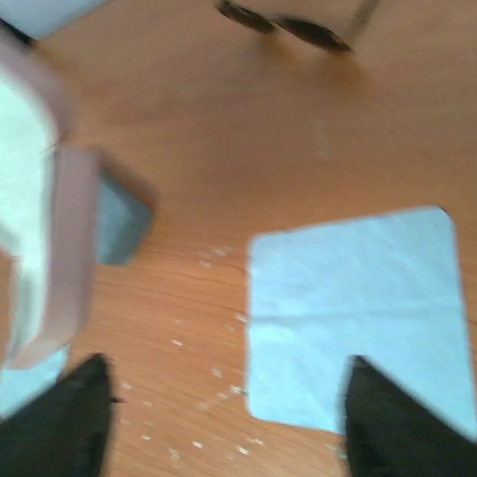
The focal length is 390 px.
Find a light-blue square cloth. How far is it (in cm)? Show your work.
Pixel: (371, 287)
Opposite edges: (249, 350), (465, 321)
Apparent size = sqrt((465 - 249)^2 + (350 - 321)^2) = 218 px
Actual size: about 14.0 cm
Distance from the camera = focal length * actual size / apparent size = 390 * 14.0 / 218 = 25.0 cm
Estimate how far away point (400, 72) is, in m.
0.269
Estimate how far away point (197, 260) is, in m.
0.340
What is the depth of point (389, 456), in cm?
6.7
